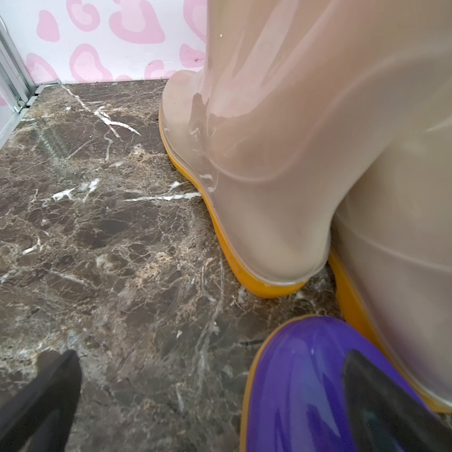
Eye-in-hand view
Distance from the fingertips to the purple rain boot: five centimetres.
